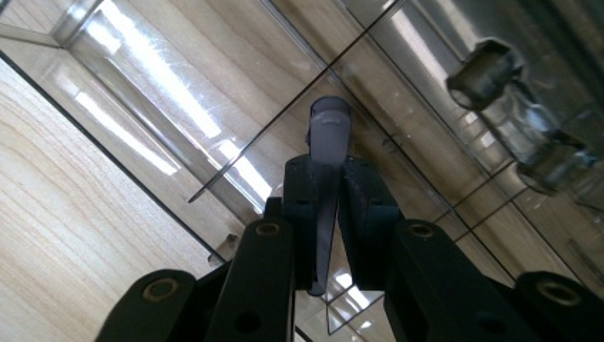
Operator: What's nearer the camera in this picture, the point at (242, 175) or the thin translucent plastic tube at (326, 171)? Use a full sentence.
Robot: Out of the point at (242, 175) and the thin translucent plastic tube at (326, 171), closest to the camera is the thin translucent plastic tube at (326, 171).
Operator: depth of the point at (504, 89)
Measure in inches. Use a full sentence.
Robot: The point at (504, 89) is at a depth of 2.4 in.
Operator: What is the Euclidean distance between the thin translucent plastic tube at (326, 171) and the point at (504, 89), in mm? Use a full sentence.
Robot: A string stretched from the thin translucent plastic tube at (326, 171) to the point at (504, 89) would measure 47 mm.
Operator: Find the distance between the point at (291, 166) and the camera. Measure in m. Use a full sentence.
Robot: The camera sees the point at (291, 166) at a depth of 0.092 m.
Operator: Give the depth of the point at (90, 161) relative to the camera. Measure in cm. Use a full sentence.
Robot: The camera is separated from the point at (90, 161) by 12.2 cm.
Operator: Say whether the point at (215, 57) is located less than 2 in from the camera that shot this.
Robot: no
